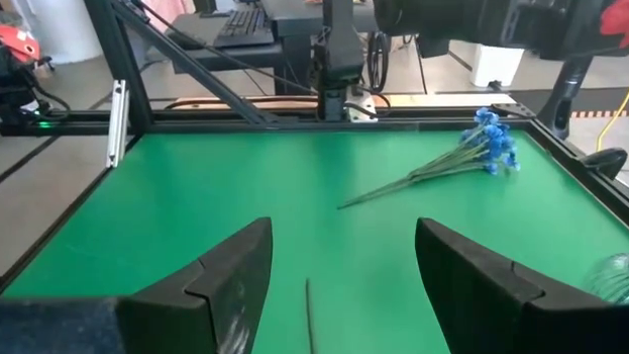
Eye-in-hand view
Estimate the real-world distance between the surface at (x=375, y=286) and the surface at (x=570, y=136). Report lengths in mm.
2530 mm.
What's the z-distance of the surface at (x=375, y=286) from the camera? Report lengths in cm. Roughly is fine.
34 cm.
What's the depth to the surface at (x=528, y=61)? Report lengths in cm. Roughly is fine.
342 cm.
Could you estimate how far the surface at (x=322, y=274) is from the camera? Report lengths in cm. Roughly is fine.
35 cm.
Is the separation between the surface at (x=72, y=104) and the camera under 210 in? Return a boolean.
True
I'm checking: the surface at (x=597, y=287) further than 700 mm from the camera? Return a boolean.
False
